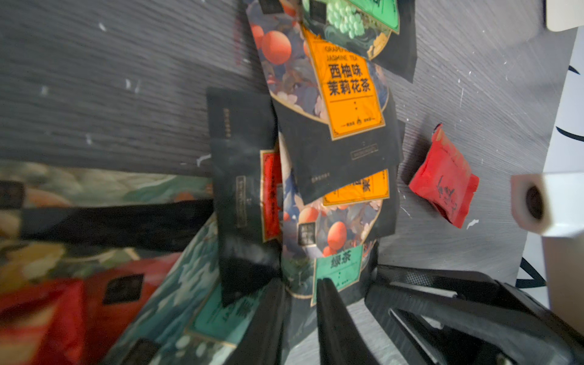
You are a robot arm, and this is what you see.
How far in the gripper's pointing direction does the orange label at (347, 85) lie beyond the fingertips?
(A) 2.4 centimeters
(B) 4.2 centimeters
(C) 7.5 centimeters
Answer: (B) 4.2 centimeters
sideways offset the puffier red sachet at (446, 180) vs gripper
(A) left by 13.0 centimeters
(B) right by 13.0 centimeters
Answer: (B) right by 13.0 centimeters
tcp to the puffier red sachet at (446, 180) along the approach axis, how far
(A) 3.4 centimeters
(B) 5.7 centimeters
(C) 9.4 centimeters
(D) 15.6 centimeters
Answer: (C) 9.4 centimeters
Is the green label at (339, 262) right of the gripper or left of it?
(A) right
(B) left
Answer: (A) right
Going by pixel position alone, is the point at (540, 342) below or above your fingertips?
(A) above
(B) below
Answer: (B) below
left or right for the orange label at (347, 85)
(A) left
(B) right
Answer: (B) right
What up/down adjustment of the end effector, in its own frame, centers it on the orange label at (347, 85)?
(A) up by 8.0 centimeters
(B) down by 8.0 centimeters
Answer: (A) up by 8.0 centimeters
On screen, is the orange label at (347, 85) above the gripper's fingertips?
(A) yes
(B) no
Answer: (A) yes
